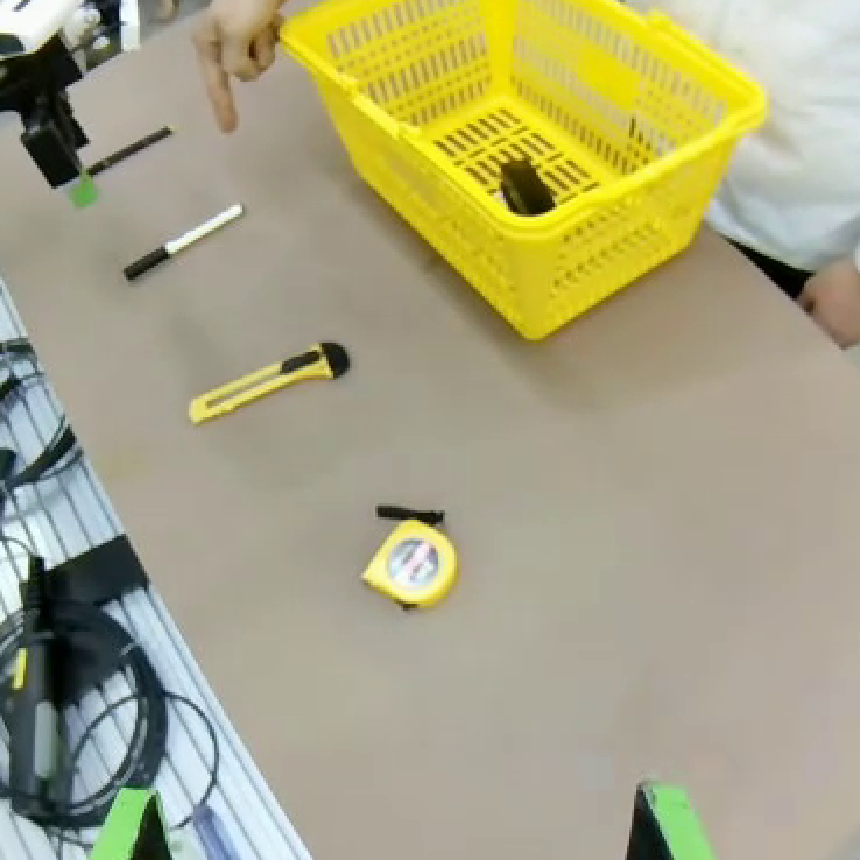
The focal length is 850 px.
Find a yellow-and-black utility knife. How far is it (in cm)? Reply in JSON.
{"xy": [322, 364], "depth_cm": 70.6}
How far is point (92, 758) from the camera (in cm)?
77.1
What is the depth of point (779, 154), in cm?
63.3
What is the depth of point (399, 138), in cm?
56.3
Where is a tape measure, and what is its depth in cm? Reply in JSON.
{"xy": [416, 565], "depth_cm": 61.6}
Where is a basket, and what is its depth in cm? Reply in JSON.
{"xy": [450, 73], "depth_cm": 75.2}
